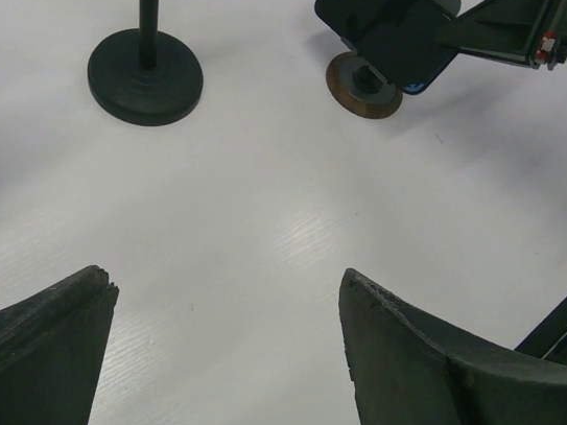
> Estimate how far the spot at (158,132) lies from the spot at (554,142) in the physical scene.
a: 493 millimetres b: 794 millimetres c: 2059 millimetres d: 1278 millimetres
a
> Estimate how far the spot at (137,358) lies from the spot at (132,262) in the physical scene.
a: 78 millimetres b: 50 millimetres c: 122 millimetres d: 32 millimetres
a
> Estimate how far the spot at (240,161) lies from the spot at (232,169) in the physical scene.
14 millimetres
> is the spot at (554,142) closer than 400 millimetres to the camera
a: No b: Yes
a
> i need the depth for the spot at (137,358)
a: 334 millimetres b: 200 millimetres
a
